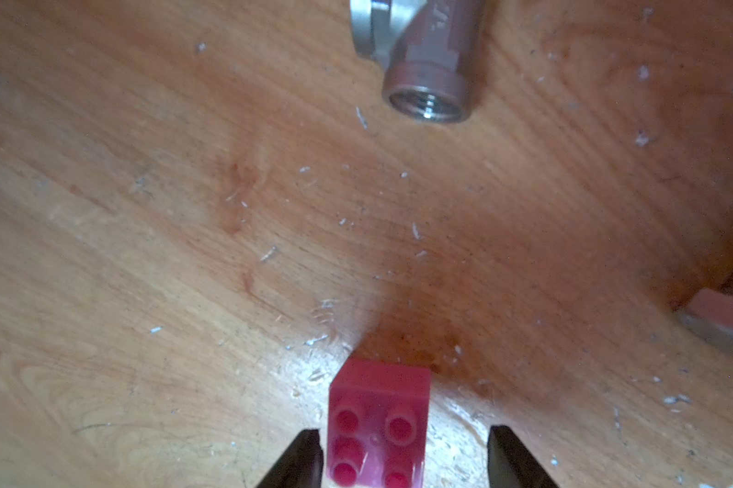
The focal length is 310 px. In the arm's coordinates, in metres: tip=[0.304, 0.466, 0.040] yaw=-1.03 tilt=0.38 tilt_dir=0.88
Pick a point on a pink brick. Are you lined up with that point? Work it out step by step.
Pink brick: pixel (379, 429)
Spot straight below the gripper: (406, 445)
Gap right in the picture ≈ -0.008 m
Gap up in the picture ≈ 0.006 m
Picture right, in the arm's axes = (cos(yaw), sin(yaw)) = (cos(-1.03), sin(-1.03)) = (0.515, -0.857)
Picture up, in the arm's axes = (-sin(yaw), cos(yaw)) = (0.857, 0.515)
Move = gap right * picture right + gap up * picture up = -0.008 * (0.515, -0.857) + 0.006 * (0.857, 0.515) = (0.001, 0.010) m
Goal = tip + move = (0.304, 0.466) + (0.001, 0.010) = (0.305, 0.476) m
Distance to move = sqrt(0.001^2 + 0.010^2) = 0.010 m
Lined up (within 0.02 m)? 0.010 < 0.02, so yes
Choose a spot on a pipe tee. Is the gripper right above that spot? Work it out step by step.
Pipe tee: pixel (426, 61)
Spot straight below the gripper: (406, 445)
Gap right in the picture ≈ 0.005 m
Gap up in the picture ≈ 0.101 m
Picture right, in the arm's axes = (cos(yaw), sin(yaw)) = (cos(-1.03), sin(-1.03)) = (0.515, -0.857)
Picture up, in the arm's axes = (-sin(yaw), cos(yaw)) = (0.857, 0.515)
Move = gap right * picture right + gap up * picture up = 0.005 * (0.515, -0.857) + 0.101 * (0.857, 0.515) = (0.089, 0.048) m
Goal = tip + move = (0.304, 0.466) + (0.089, 0.048) = (0.393, 0.514) m
Distance to move = sqrt(0.089^2 + 0.048^2) = 0.101 m
Lined up (within 0.02 m)? 0.101 >= 0.02, so no
